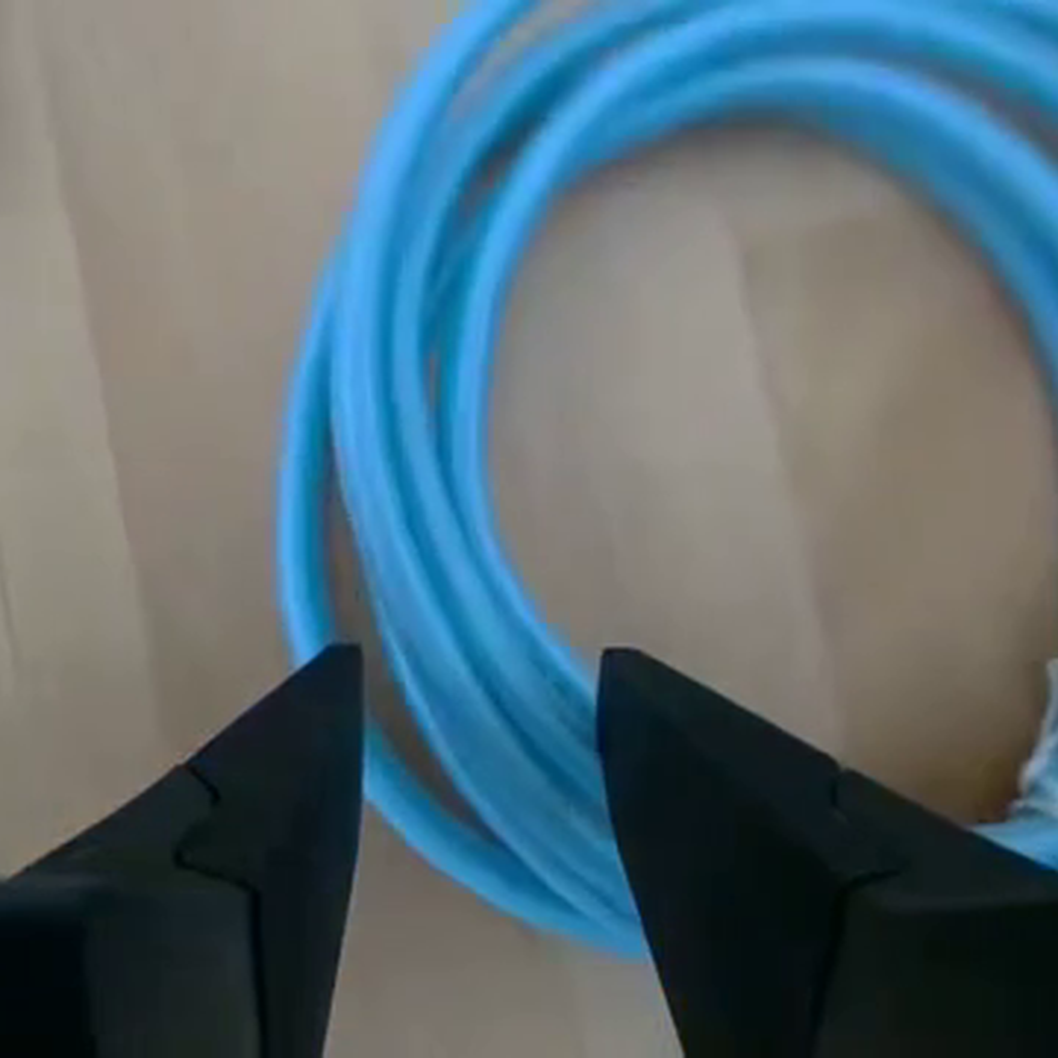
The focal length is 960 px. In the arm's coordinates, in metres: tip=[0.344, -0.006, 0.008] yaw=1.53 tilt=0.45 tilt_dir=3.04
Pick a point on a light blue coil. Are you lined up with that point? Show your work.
Light blue coil: at (897, 74)
Going straight down, the gripper lands at: (484, 680)
Gap right in the image ≈ 0.060 m
Gap up in the image ≈ 0.083 m
Image right, in the arm's axes = (cos(yaw), sin(yaw)) = (cos(1.53), sin(1.53)) = (0.041, 0.999)
Image up, in the arm's axes = (-sin(yaw), cos(yaw)) = (-0.999, 0.041)
Move = gap right * image right + gap up * image up = 0.060 * (0.041, 0.999) + 0.083 * (-0.999, 0.041) = (-0.080, 0.063) m
Target = tip + move = (0.344, -0.006) + (-0.080, 0.063) = (0.264, 0.057) m
Length of the move = sqrt((-0.080)^2 + 0.063^2) = 0.102 m
Lined up (within 0.02 m)? 0.102 >= 0.02, so no
